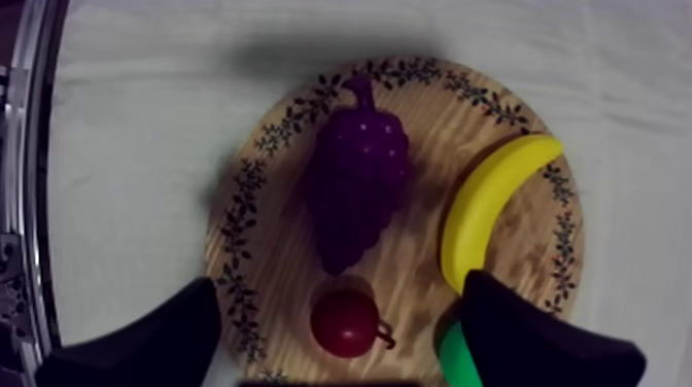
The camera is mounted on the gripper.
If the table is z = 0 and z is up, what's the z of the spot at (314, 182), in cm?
2.9 cm
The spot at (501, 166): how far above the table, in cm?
3.7 cm
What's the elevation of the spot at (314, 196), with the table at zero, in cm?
2.8 cm
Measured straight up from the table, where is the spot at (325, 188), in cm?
3.9 cm
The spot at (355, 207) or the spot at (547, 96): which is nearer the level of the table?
The spot at (547, 96)
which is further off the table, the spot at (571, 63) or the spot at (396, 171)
The spot at (396, 171)
